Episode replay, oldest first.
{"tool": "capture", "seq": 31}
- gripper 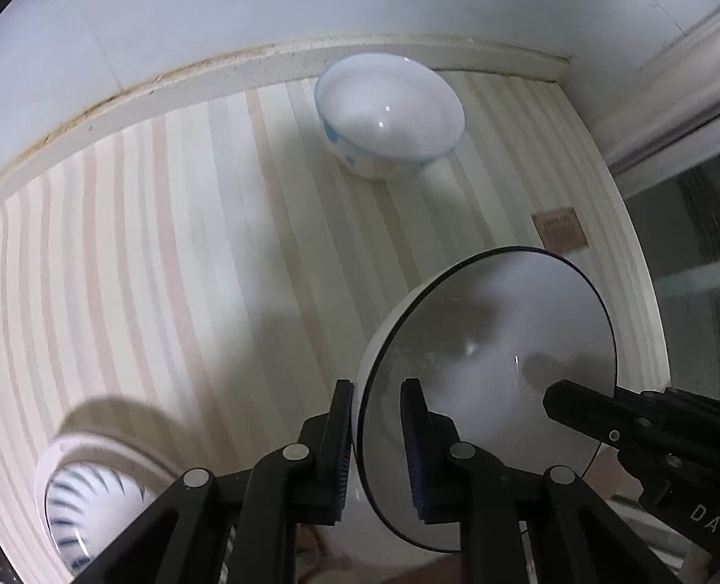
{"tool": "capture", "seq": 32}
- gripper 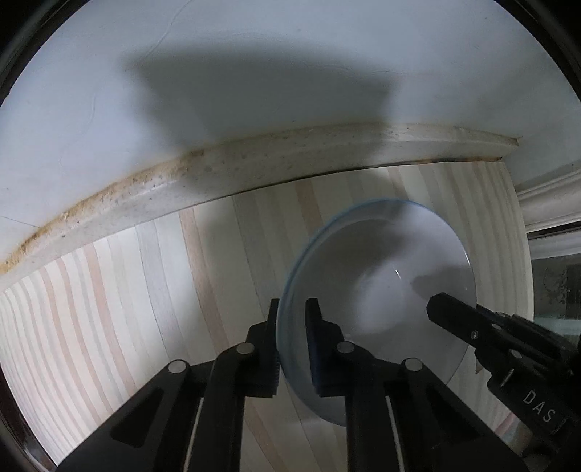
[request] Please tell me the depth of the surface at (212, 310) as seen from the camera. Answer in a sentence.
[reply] From the lens, the surface at (212, 310) is about 15 cm away.
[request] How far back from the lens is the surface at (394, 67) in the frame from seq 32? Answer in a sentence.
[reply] The surface at (394, 67) in the frame from seq 32 sits 9 cm from the camera.
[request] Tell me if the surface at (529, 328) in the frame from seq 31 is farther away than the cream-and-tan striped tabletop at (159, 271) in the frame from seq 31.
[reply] No
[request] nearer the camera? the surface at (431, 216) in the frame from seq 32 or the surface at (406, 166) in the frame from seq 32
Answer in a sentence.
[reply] Checking the surface at (431, 216) in the frame from seq 32 against the surface at (406, 166) in the frame from seq 32, the one with less depth is the surface at (431, 216) in the frame from seq 32.
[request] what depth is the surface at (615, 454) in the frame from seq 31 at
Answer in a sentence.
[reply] From where the picture was taken, the surface at (615, 454) in the frame from seq 31 is about 26 cm away.
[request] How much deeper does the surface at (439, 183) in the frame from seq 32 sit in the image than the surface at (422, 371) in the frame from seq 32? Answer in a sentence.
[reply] With the surface at (422, 371) in the frame from seq 32 set to zero depth, the surface at (439, 183) in the frame from seq 32 sits at 14 cm.
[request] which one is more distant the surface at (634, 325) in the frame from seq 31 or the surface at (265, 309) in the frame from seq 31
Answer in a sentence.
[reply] Between the surface at (634, 325) in the frame from seq 31 and the surface at (265, 309) in the frame from seq 31, the one lying at greater depth is the surface at (634, 325) in the frame from seq 31.
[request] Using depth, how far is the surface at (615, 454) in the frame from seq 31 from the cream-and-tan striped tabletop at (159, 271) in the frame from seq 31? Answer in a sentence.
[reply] The actual distance between the surface at (615, 454) in the frame from seq 31 and the cream-and-tan striped tabletop at (159, 271) in the frame from seq 31 is close to 51 cm.
